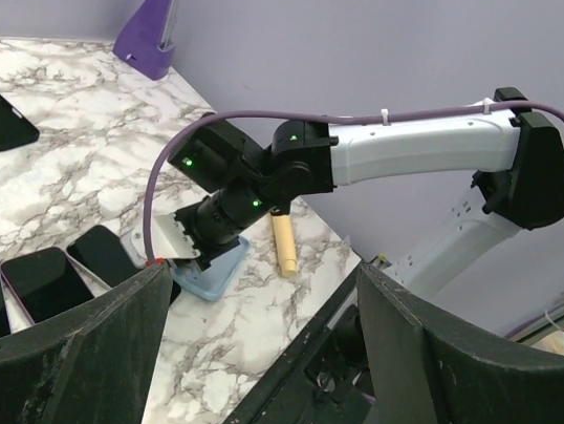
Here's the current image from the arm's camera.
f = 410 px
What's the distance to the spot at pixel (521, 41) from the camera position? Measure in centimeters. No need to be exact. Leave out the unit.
67
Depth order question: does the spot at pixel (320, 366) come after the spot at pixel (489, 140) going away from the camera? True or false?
True
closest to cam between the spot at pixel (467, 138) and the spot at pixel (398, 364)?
spot at pixel (398, 364)
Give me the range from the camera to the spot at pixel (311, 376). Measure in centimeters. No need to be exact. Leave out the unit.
59
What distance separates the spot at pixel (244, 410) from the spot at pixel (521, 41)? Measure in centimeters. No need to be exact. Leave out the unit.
70
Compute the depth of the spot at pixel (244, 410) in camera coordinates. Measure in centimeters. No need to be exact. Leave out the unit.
50
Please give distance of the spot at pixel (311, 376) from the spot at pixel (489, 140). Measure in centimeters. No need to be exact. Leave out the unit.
40
